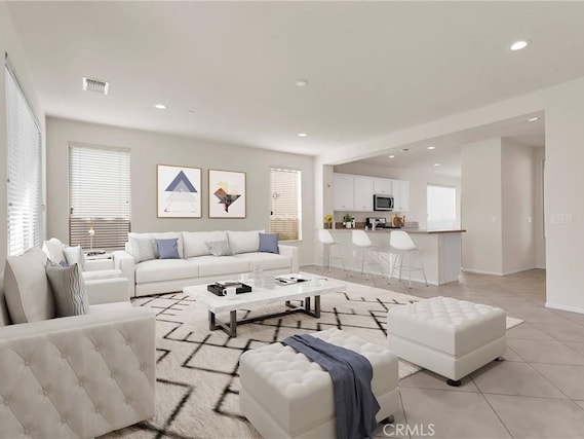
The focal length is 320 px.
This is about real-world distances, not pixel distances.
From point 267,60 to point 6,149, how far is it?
7.39ft

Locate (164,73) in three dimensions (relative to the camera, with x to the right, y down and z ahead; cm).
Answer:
(-134, -154, 343)

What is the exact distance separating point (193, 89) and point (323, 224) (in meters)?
4.45

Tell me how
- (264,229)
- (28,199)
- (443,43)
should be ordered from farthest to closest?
(264,229) → (28,199) → (443,43)

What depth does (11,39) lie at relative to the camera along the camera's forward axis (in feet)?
8.64

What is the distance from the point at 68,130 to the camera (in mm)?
5068

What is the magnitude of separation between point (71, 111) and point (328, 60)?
12.6ft

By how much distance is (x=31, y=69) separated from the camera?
3.40m

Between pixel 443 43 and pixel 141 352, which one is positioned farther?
pixel 443 43

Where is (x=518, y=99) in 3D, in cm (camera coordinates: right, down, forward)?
(292, -155, 400)

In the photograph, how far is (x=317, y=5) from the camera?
2.33 metres

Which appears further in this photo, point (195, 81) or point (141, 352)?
point (195, 81)

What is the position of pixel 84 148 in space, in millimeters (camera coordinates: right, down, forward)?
(-3303, -1131, 5222)

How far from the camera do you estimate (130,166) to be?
18.2 feet

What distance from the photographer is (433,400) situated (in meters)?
1.92

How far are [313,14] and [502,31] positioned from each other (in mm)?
1617

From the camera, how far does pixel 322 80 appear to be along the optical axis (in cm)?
360

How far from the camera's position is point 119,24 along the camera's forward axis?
2595 mm

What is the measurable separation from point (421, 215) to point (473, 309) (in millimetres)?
8290

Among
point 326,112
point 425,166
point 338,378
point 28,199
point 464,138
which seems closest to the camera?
point 338,378

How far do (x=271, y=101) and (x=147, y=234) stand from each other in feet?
9.55

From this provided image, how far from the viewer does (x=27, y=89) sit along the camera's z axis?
333 centimetres

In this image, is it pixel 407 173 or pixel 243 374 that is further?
pixel 407 173
